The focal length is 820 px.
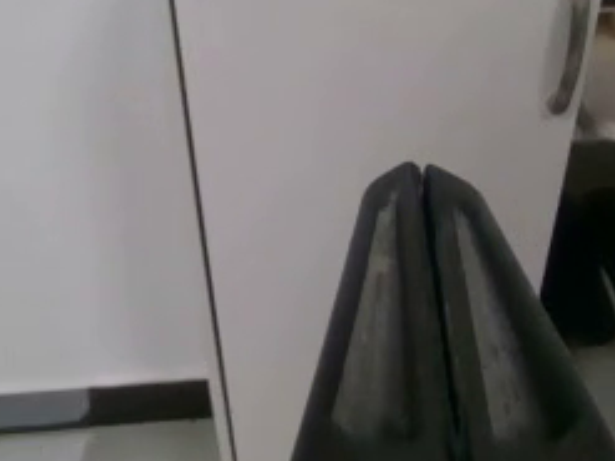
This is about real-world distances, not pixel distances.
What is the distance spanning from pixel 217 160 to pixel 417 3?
0.465ft

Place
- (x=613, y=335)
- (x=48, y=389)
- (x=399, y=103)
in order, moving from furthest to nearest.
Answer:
(x=48, y=389), (x=613, y=335), (x=399, y=103)

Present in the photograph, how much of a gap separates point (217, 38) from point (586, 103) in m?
0.257

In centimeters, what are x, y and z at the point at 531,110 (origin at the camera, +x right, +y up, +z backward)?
(13.0, 6.9, -46.3)

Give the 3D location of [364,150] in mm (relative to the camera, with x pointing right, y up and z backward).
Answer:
(34, 46, -471)

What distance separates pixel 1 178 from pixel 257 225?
346mm

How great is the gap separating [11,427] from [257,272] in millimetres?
556

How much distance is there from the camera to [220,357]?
0.570 metres

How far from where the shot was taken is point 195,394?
93.7cm

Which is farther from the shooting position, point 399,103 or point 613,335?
point 613,335

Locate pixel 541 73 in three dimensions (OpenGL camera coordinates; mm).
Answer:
(132, 88, -448)

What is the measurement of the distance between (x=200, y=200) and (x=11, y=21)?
0.279 meters

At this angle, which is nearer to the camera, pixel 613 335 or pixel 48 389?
pixel 613 335

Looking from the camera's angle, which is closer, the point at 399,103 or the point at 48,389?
the point at 399,103

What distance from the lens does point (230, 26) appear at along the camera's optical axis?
416mm

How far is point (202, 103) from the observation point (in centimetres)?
44.2

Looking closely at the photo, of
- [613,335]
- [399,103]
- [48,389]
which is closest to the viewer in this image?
[399,103]

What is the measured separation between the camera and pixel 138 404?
940 millimetres

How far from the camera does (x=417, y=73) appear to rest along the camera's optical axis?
44.2 centimetres

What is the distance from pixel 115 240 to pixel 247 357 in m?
0.279

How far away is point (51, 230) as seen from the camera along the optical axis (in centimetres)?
78.3

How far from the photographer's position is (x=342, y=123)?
45.8cm

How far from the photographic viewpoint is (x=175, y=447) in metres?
0.930
